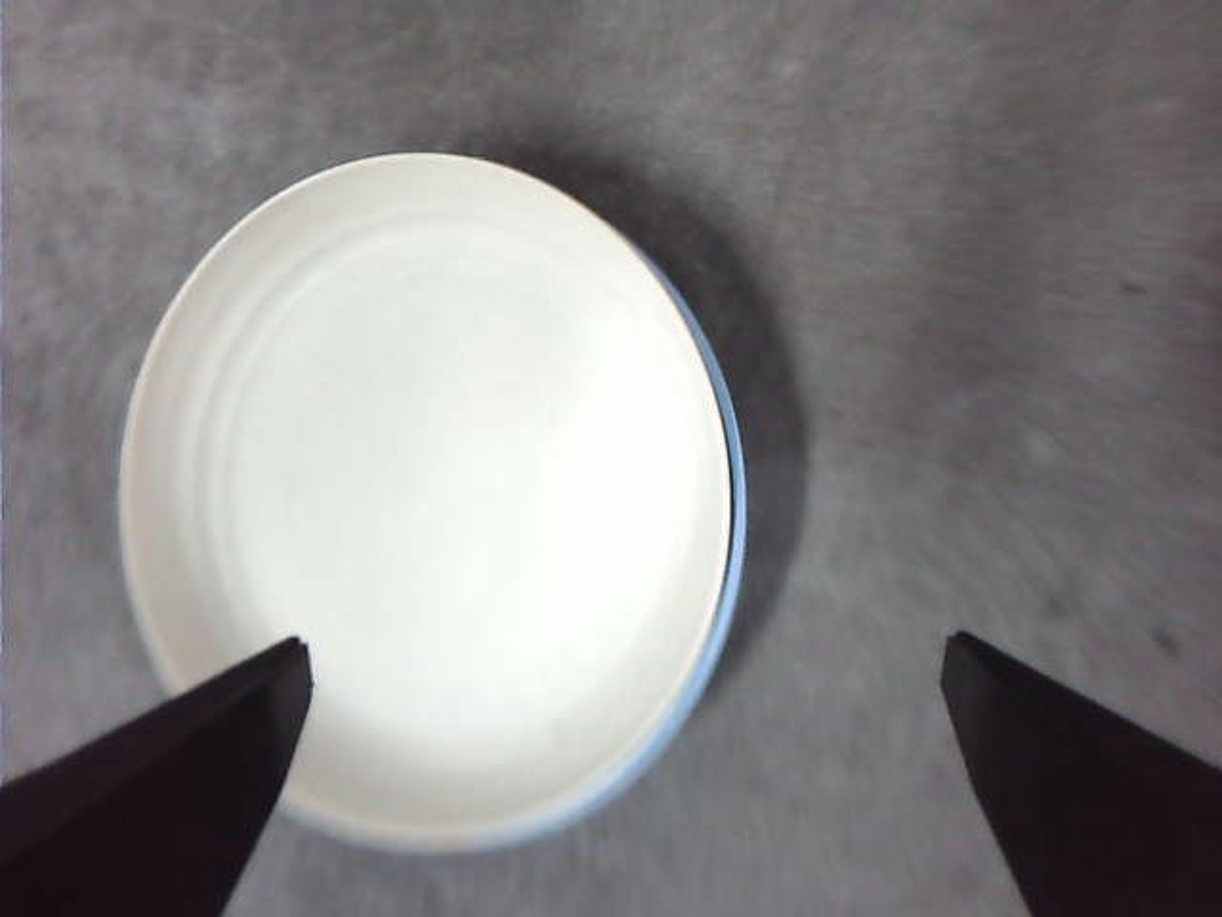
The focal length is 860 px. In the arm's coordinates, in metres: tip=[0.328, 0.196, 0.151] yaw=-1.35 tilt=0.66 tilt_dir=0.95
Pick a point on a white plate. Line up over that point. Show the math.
White plate: pixel (430, 440)
Spot straight below the gripper: (836, 610)
Gap right in the picture ≈ -0.122 m
Gap up in the picture ≈ 0.050 m
Picture right, in the arm's axes = (cos(yaw), sin(yaw)) = (cos(-1.35), sin(-1.35)) = (0.219, -0.976)
Picture up, in the arm's axes = (-sin(yaw), cos(yaw)) = (0.976, 0.219)
Move = gap right × picture right + gap up × picture up = -0.122 × (0.219, -0.976) + 0.050 × (0.976, 0.219) = (0.022, 0.130) m
New position = tip + move = (0.328, 0.196) + (0.022, 0.130) = (0.350, 0.326) m
Length of the move = √(0.022² + 0.130²) = 0.132 m
Already lined up (within 0.02 m)? 0.132 ≥ 0.02, so no
